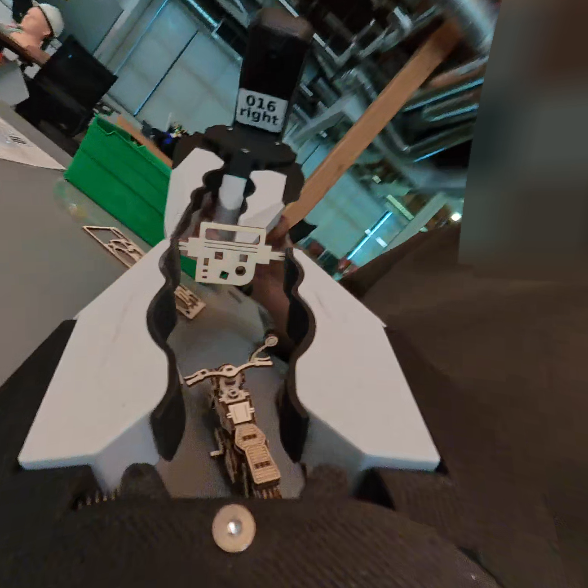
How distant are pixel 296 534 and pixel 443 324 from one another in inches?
11.28

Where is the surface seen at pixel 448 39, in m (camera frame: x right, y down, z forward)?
(1.121, -1.915, 2.869)

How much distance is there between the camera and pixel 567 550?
19.1cm

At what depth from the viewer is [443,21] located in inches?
113.29

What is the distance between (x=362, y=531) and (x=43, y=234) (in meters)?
0.358

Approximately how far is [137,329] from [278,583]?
0.198 ft

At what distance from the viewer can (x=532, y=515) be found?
2.50 inches

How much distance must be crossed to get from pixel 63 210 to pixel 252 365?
31.0 centimetres

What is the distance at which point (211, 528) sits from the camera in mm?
50

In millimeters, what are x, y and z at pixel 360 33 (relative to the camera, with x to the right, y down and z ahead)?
(651, -2727, 3843)

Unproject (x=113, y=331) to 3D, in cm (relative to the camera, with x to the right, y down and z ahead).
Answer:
(-4.5, 0.9, 8.4)

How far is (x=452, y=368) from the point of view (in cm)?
28.1

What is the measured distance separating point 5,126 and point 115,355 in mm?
602

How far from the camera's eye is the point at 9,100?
2333 millimetres

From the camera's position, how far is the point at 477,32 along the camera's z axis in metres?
2.494

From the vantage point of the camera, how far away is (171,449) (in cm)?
7.6

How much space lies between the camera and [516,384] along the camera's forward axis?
25.0cm
